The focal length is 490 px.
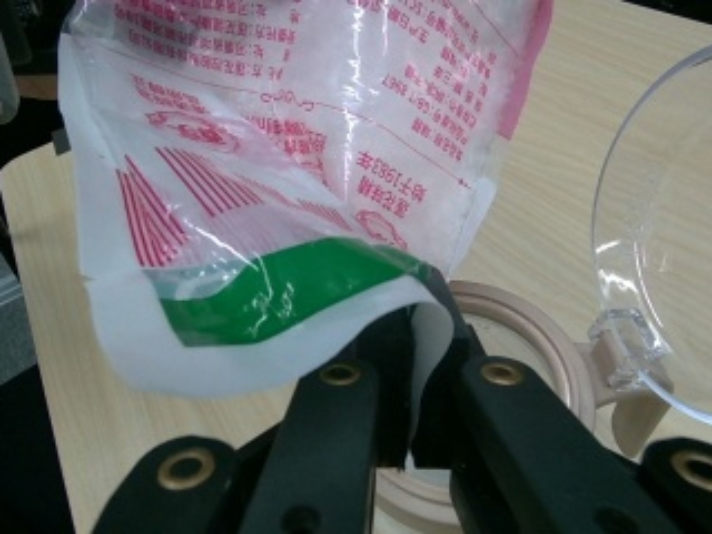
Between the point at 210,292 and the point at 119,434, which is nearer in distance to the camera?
the point at 210,292

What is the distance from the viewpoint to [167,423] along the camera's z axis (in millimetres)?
254

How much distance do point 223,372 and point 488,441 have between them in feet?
0.12

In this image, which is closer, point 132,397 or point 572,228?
point 132,397

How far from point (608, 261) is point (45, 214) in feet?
1.35

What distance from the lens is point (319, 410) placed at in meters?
0.07

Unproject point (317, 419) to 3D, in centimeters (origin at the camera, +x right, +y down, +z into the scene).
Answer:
(-0.5, 2.0, 6.3)

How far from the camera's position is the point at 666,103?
11.8 cm

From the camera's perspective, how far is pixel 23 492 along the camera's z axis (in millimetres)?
341

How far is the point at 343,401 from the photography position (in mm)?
67

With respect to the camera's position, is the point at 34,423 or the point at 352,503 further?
the point at 34,423

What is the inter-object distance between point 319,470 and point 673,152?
0.408 ft

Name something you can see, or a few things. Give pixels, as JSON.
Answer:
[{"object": "bag", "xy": [323, 123]}]

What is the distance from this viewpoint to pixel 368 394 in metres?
0.07

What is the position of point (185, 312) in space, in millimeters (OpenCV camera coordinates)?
(-25, 7, 71)

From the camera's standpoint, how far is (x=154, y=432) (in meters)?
0.25

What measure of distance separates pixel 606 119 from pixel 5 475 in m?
0.52

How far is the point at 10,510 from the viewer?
330mm
